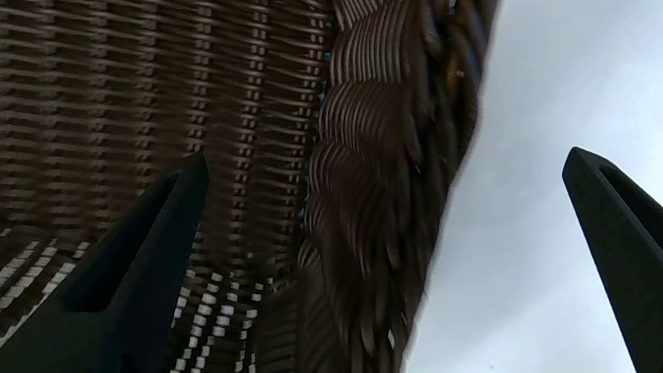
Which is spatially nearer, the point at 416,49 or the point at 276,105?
the point at 416,49

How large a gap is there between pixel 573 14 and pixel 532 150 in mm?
58

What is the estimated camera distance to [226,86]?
0.636 feet

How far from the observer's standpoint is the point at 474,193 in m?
0.21

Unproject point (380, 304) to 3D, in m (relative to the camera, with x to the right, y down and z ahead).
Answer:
(0.013, 0.032, 0.124)

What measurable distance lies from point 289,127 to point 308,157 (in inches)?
0.59

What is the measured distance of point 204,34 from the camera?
0.619 feet

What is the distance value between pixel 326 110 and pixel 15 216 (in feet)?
0.48

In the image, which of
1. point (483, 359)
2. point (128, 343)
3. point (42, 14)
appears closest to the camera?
point (128, 343)

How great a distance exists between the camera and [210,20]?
0.613 feet

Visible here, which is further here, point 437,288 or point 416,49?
point 437,288

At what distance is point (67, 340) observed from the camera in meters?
0.07

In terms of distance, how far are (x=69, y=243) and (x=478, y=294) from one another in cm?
18.8

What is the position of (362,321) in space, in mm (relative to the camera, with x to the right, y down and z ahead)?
(9, 37, 128)

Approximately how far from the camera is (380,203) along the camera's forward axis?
0.417 feet

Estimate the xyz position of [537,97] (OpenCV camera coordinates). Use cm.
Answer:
(8.8, -3.8, 19.7)

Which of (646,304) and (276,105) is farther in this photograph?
(276,105)

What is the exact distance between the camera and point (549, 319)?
0.22 m

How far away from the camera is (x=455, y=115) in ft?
0.37

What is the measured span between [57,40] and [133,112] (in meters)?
0.04

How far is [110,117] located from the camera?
20.1 centimetres

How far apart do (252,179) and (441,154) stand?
0.11m

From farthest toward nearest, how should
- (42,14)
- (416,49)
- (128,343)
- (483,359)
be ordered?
(483,359) → (42,14) → (416,49) → (128,343)
